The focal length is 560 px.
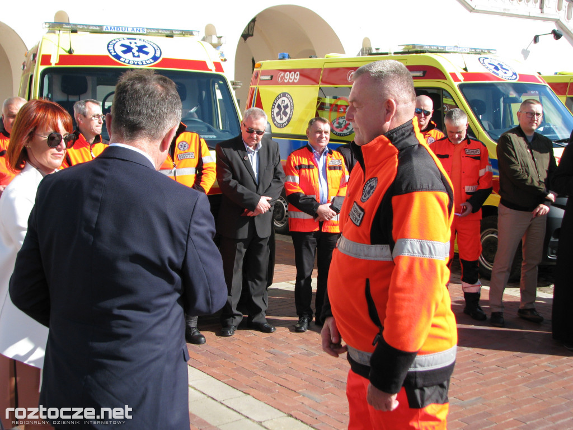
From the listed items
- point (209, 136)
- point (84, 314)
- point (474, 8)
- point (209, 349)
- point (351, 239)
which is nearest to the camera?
point (84, 314)

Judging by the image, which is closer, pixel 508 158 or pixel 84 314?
pixel 84 314

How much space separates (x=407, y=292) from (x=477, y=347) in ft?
11.5

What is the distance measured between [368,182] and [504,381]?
9.51 feet

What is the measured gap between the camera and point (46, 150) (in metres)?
2.78

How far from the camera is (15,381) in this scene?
2588 millimetres

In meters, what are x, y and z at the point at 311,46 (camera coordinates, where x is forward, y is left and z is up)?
(16.92, -0.76, 5.05)

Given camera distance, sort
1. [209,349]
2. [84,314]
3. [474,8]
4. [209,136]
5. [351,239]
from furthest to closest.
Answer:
1. [474,8]
2. [209,136]
3. [209,349]
4. [351,239]
5. [84,314]

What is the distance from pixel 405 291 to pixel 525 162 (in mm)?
4350

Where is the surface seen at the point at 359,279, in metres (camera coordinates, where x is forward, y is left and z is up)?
(2.17, -0.28, -0.25)

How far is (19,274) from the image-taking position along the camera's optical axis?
1957mm

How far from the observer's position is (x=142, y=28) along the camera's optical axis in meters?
7.14

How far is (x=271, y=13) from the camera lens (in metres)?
16.6

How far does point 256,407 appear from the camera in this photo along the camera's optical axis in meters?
3.74

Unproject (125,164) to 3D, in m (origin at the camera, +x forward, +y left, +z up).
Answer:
(1.82, 0.52, 0.16)

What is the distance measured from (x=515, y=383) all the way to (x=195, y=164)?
10.7 ft

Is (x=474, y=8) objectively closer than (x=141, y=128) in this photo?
No

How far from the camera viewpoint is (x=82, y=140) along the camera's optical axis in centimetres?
466

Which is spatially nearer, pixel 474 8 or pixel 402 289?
pixel 402 289

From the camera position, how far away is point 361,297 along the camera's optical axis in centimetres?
216

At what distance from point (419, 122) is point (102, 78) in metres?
3.57

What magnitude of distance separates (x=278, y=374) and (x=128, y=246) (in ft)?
9.34

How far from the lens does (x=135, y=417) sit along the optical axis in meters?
1.79
